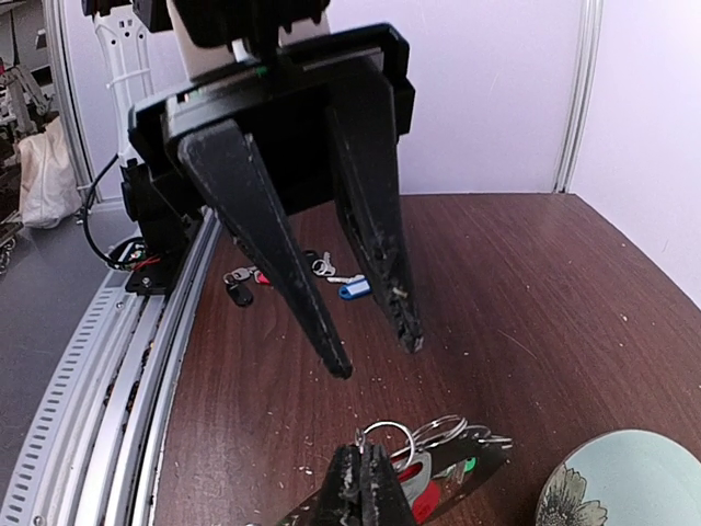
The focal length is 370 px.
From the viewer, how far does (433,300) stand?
0.423 metres

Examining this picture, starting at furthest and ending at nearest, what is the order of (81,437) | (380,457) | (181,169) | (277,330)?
(277,330) → (81,437) → (181,169) → (380,457)

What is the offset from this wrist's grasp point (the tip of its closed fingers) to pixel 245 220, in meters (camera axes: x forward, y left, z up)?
(0.002, 0.030, 0.065)

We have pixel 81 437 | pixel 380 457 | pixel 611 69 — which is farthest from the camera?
pixel 611 69

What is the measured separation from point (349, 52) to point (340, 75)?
0.059 ft

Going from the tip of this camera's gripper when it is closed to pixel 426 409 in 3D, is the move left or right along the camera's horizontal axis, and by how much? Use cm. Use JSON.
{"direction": "right", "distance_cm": 6.1}

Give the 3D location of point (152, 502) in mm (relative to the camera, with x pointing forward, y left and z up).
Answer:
(218, 158, -189)

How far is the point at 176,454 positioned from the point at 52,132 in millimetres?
717

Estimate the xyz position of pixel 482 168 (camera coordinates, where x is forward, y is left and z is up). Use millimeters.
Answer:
(716, -260, 188)

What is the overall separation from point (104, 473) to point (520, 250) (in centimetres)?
56.9

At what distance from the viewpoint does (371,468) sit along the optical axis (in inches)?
3.03

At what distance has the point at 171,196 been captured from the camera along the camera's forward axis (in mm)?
132

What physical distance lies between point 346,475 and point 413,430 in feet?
0.777

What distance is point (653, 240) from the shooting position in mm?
494

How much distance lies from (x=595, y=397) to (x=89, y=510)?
1.534 ft

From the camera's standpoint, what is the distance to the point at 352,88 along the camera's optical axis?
10.2 centimetres

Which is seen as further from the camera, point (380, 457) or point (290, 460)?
point (290, 460)

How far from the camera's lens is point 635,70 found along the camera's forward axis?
0.472 metres

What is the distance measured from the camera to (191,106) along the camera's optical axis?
9.9 cm

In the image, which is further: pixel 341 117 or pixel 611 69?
pixel 611 69

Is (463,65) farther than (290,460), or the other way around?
(463,65)

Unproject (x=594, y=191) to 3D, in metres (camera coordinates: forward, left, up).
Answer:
(0.644, -0.488, 0.141)

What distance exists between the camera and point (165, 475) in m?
0.240

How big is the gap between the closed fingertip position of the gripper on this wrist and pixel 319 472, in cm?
19.7

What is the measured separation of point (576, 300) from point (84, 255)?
71.6 cm

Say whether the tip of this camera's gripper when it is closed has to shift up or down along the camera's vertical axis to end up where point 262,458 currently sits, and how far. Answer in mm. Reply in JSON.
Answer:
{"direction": "down", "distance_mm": 103}

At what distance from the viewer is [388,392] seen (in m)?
0.319
